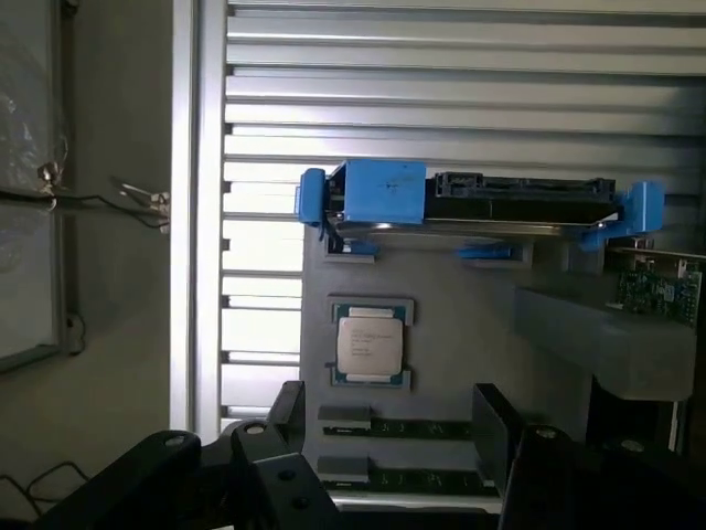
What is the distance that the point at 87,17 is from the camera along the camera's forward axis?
109.3cm

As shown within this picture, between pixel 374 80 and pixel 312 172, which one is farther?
pixel 374 80

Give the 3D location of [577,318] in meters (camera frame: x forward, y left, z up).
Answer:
(0.201, -0.105, -0.022)

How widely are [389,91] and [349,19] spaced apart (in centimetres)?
5.6

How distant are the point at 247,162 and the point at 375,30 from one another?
4.94 inches

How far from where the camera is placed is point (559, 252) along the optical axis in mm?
290

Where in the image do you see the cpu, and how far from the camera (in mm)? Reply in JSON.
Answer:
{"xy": [370, 343], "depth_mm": 284}

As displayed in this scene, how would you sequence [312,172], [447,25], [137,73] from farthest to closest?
[137,73]
[447,25]
[312,172]

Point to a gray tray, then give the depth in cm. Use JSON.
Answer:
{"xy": [463, 332], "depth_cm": 29.5}

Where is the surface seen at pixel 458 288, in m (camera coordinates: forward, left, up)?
(0.293, -0.072, -0.012)

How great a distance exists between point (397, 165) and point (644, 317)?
123mm

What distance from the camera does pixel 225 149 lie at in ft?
0.99

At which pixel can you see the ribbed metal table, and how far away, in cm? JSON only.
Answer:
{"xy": [440, 99], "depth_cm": 29.5}

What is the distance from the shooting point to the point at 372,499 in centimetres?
27.9

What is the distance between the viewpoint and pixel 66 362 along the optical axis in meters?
1.16

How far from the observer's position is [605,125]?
29.2 centimetres

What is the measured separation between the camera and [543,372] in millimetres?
294

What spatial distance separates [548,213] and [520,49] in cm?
20.2

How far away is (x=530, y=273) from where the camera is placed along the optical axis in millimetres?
291

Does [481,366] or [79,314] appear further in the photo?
[79,314]
